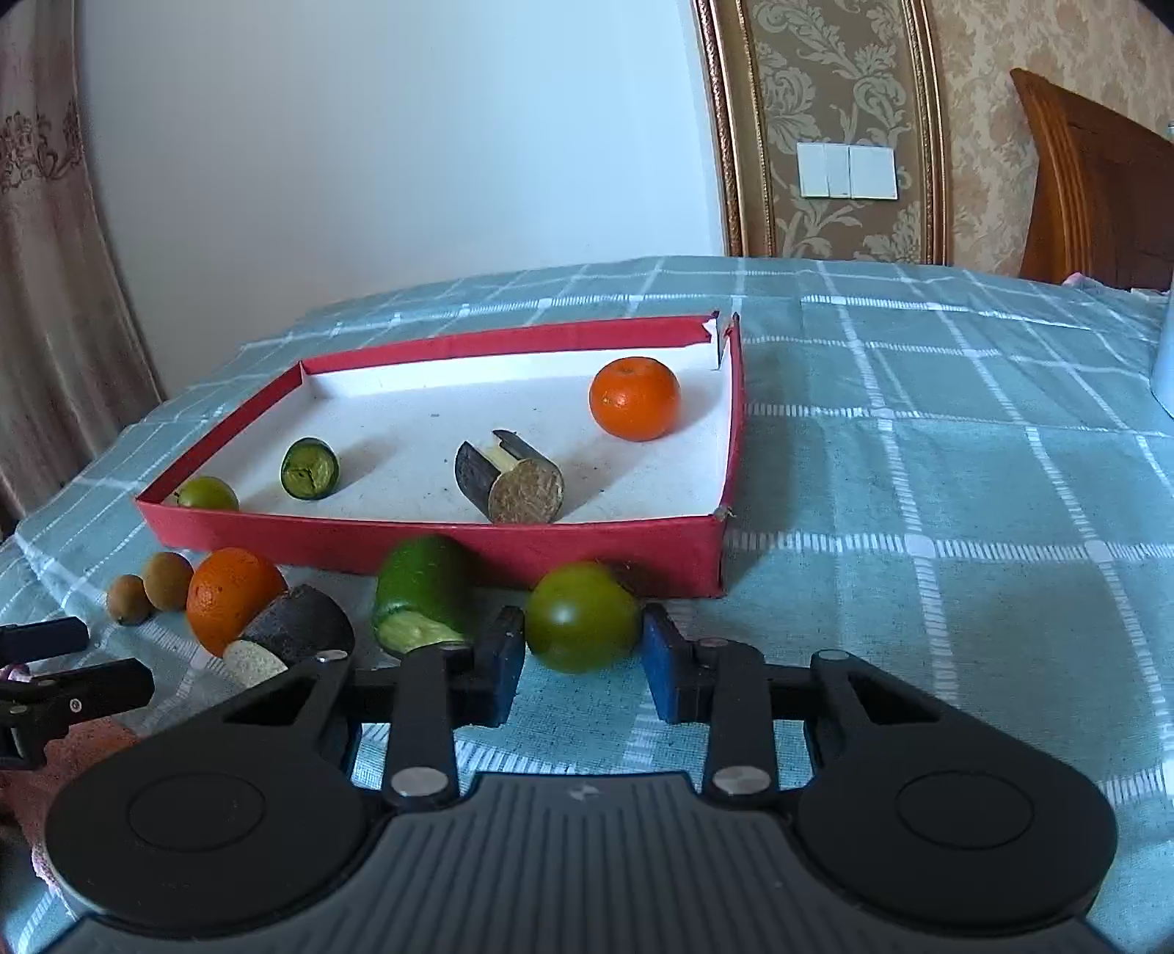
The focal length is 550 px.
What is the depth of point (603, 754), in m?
0.134
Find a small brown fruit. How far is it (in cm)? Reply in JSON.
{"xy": [165, 574], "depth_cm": 20.2}
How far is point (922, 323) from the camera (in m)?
0.353
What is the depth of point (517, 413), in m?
0.305
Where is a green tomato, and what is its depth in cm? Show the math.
Location: (580, 617)
Endpoints: (582, 562), (582, 671)
Span in pixels = 671 − 562 = 109 px
Actual span ≈ 2.8 cm
Distance from the camera = focal length × actual span ÷ span in pixels = 550 × 2.8 ÷ 109 = 14.1 cm
